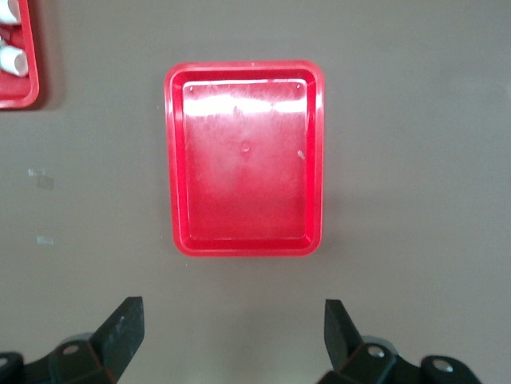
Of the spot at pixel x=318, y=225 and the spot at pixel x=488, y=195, the spot at pixel x=318, y=225 is higher.
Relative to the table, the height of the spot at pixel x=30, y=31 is 2.8 cm.
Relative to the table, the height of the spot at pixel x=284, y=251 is 3.0 cm.
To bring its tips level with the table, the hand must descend 40.8 cm.
